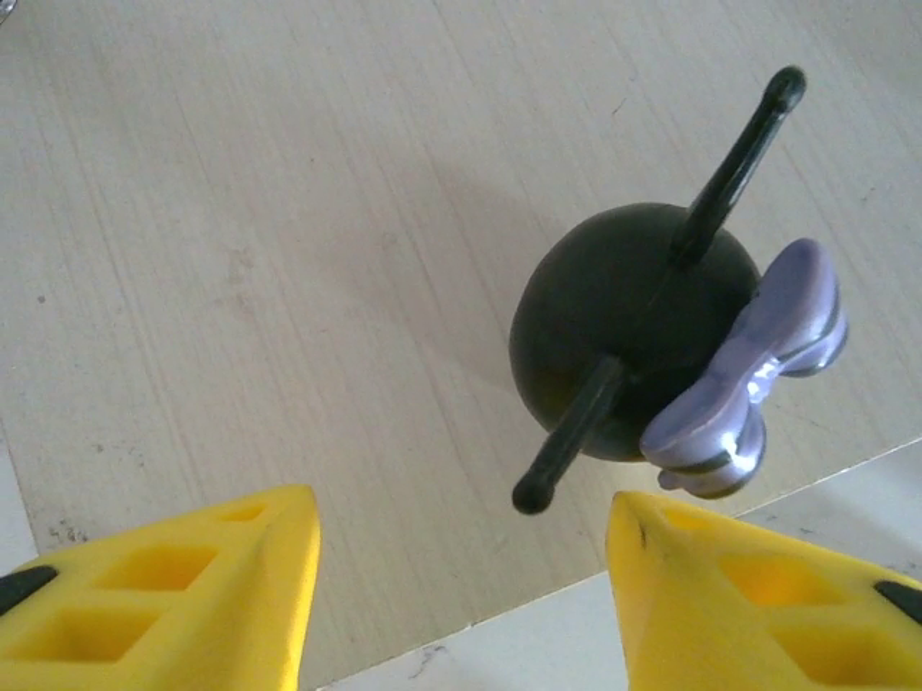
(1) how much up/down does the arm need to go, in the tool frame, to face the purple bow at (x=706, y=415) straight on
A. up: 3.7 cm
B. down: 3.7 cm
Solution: A
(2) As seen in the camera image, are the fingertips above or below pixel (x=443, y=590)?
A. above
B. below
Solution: A
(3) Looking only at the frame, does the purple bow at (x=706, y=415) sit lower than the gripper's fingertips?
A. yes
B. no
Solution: B
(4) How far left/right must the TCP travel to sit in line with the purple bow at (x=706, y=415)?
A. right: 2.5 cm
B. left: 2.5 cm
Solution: A
